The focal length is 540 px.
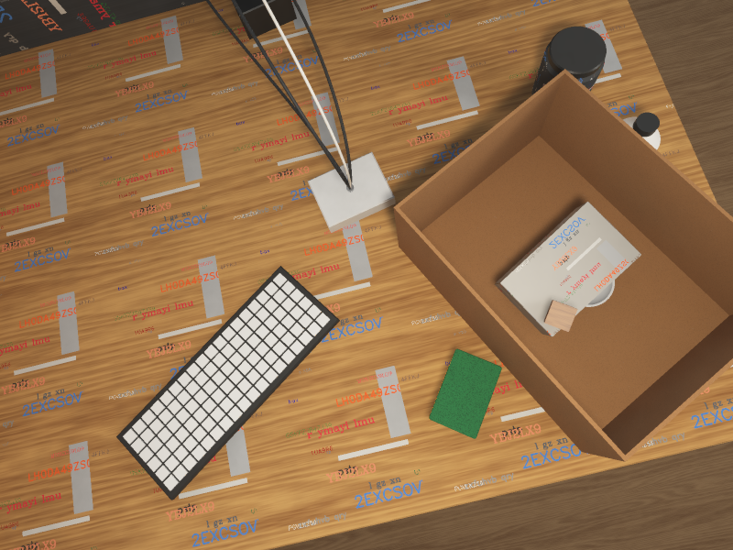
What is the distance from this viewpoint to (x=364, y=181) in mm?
868

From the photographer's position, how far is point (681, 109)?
1.706 m

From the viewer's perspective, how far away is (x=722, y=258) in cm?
71.4

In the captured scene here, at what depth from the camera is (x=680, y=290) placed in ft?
2.634

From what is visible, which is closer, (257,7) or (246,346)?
(246,346)

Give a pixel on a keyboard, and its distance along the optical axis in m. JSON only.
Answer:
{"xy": [226, 381], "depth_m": 0.820}

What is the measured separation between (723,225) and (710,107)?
1293 millimetres

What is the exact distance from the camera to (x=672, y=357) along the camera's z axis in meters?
0.780

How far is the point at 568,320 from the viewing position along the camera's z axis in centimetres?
70.1

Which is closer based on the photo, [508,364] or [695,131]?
[508,364]

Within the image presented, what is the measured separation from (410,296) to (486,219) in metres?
0.172

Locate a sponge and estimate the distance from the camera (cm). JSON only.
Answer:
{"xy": [465, 393], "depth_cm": 76.4}

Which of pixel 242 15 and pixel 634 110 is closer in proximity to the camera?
pixel 242 15

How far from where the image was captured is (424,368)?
2.669ft

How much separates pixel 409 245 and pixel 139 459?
1.676ft

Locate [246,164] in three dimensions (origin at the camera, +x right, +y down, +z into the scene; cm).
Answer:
(-20.5, -18.9, 92.8)

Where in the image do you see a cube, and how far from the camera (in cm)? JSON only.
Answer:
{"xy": [560, 315], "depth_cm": 70.4}

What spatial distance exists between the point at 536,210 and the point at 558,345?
21.3cm

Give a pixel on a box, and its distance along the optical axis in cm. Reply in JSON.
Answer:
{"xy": [568, 266], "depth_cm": 74.1}

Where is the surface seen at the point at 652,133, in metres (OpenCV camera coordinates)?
(0.387, -0.192, 0.734)

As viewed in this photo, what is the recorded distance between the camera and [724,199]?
1621 millimetres
